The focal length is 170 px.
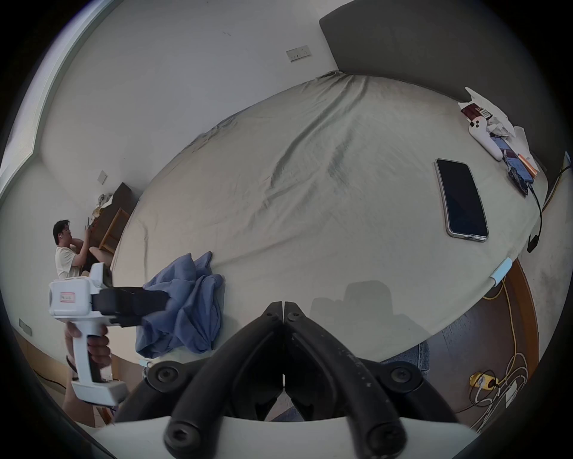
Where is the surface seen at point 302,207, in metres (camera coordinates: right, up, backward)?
(0.027, 0.037, -0.277)

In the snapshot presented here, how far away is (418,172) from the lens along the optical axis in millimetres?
220

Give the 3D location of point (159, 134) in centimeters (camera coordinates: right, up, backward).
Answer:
(-106.9, 80.2, -101.0)

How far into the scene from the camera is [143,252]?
0.468 m

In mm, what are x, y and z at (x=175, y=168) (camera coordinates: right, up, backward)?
(-742, 412, -929)

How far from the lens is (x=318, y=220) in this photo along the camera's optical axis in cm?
25.0

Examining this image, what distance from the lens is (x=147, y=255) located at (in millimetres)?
439

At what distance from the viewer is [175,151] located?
1176mm

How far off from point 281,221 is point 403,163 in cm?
24.4

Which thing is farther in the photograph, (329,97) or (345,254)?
(329,97)

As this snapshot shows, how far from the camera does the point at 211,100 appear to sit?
95.9 cm

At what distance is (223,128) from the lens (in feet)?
3.032

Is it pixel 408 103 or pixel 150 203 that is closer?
pixel 408 103

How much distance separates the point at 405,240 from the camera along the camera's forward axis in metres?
0.182

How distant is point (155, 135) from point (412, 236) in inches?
67.59

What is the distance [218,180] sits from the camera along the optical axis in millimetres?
473

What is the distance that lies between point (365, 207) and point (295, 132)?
1.146ft

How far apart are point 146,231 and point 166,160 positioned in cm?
104.2

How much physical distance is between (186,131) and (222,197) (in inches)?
47.05

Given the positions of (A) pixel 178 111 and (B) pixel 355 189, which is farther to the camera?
(A) pixel 178 111

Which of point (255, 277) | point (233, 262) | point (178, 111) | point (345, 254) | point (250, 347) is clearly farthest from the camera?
point (178, 111)

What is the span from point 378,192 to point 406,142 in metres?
0.165

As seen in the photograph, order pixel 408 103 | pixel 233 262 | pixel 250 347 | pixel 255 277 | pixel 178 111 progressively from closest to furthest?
pixel 250 347
pixel 255 277
pixel 233 262
pixel 408 103
pixel 178 111
